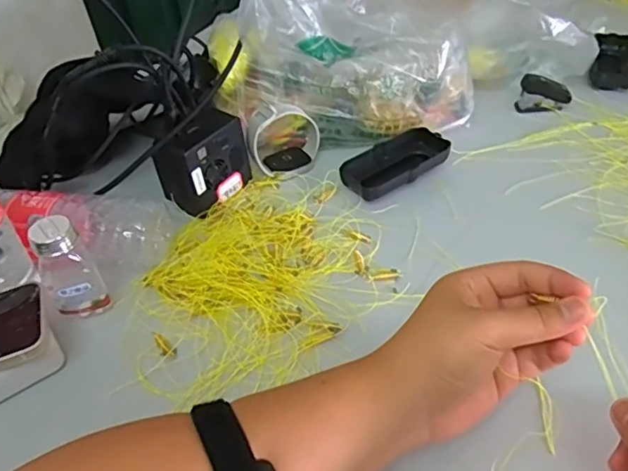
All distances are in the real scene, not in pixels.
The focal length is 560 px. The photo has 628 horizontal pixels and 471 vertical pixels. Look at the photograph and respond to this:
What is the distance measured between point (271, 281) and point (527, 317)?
21.4cm

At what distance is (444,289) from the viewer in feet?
1.11

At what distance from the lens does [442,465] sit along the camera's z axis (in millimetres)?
329

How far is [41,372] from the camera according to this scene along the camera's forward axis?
40.4 centimetres

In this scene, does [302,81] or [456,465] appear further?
[302,81]

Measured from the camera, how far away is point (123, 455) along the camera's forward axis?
27.9 centimetres

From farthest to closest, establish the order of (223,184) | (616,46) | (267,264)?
(616,46) → (223,184) → (267,264)

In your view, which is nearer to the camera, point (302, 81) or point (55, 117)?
point (55, 117)

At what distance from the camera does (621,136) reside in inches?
22.48

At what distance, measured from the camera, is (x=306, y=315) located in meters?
0.43

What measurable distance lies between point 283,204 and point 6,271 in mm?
237

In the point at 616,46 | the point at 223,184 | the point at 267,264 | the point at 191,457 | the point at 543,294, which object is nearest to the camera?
the point at 191,457

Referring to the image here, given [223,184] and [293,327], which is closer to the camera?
[293,327]

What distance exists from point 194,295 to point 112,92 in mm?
249

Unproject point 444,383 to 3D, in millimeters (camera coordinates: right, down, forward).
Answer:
(70, 79, 298)

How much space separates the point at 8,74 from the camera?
126.1cm

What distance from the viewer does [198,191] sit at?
0.51m

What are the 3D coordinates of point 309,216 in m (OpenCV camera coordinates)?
(-0.004, -0.018, 0.509)

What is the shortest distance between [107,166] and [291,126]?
0.663ft

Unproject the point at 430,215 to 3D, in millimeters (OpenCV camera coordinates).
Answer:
(106, -18, 506)

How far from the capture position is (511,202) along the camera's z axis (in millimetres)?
512

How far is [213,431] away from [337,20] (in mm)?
436

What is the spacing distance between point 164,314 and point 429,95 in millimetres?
324
